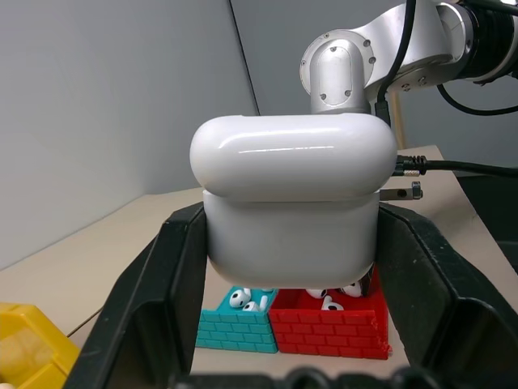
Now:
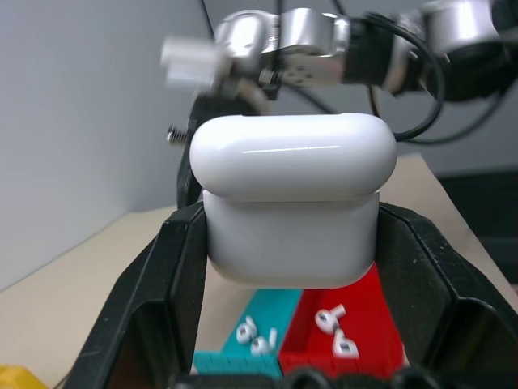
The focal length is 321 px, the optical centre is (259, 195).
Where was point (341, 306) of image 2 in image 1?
hidden
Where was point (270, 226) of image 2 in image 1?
moved
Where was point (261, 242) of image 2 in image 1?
moved
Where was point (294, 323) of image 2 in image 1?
hidden
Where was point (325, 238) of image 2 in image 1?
moved
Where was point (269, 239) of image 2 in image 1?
moved
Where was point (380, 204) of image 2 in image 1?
on the gripper
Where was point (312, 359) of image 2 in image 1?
[302, 314]
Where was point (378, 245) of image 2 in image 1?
on the gripper
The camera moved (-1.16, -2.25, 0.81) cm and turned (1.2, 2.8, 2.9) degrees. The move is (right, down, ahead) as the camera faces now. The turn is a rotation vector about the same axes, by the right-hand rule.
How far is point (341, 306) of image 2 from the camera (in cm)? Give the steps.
Match in image 1: hidden, so can't triangulate
Depth: about 26.9 cm
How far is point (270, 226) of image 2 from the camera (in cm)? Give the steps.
Match in image 1: it moved, so can't triangulate
Depth: about 8.5 cm
